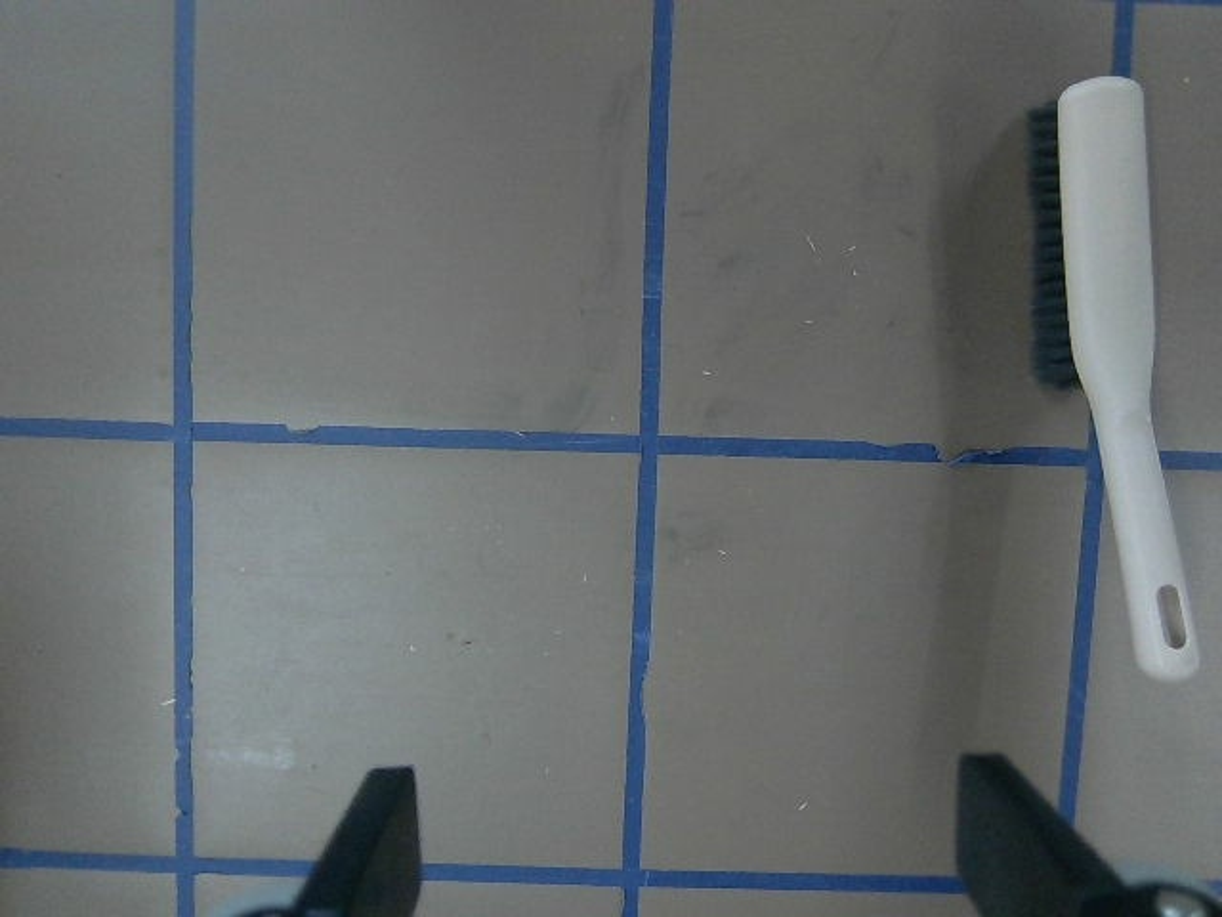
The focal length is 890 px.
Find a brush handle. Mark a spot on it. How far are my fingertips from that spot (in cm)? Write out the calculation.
Where the fingertips would meet: pixel (680, 781), depth ≈ 16.0 cm
Brush handle: pixel (1100, 113), depth ≈ 40.3 cm
Forward = object depth − fingertip depth = 40.3 − 16.0 = 24.3 cm
Right of the fingertips ≈ 21.0 cm
Down from the fingertips ≈ -21.7 cm
Distance = √(forward² + right² + down²) = √(24.3² + 21.0² + (-21.7)²) = 38.8 cm
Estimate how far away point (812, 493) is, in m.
0.47
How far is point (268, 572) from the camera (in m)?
0.47
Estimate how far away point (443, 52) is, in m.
0.44
